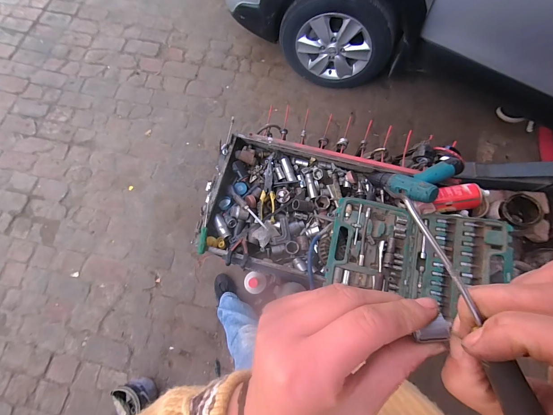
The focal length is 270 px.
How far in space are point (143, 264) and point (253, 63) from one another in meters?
1.376

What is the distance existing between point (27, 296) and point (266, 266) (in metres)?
1.425

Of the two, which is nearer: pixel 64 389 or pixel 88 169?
pixel 64 389

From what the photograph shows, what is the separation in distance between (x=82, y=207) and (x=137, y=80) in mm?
876

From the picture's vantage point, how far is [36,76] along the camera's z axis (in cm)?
186.6

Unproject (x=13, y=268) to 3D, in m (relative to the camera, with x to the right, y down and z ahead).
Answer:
(-1.355, 0.313, 1.392)

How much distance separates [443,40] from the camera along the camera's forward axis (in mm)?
1175

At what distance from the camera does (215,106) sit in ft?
5.499

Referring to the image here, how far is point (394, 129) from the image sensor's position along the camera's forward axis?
1.562m

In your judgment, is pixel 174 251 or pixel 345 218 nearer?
pixel 345 218

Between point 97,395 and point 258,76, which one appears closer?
point 97,395

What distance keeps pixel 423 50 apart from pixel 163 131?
1.446m

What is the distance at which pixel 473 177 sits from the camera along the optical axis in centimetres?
135.0

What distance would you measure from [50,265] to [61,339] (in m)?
0.380

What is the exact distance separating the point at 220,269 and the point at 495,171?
1.448 metres

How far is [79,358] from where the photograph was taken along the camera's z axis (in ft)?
4.106

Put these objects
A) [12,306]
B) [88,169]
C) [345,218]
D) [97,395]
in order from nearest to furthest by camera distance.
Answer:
[345,218], [97,395], [12,306], [88,169]

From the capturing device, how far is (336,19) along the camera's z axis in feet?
4.195

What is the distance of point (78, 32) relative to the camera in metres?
1.921

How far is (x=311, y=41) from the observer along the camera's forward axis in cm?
140.5

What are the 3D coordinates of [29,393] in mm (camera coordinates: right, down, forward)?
(-1088, 817, 1190)

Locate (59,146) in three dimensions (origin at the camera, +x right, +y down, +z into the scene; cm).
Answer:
(-135.1, -37.9, 168.5)

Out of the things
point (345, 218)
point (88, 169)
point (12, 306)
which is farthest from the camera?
point (88, 169)
